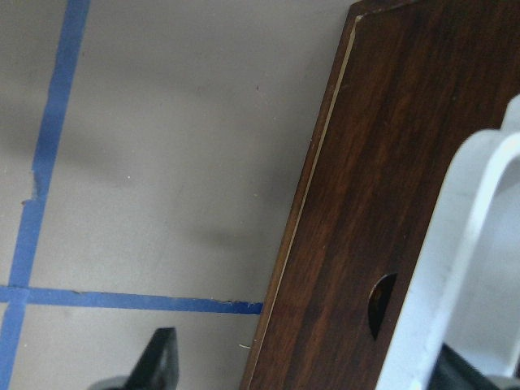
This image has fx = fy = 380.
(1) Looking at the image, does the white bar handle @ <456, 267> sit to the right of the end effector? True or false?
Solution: true
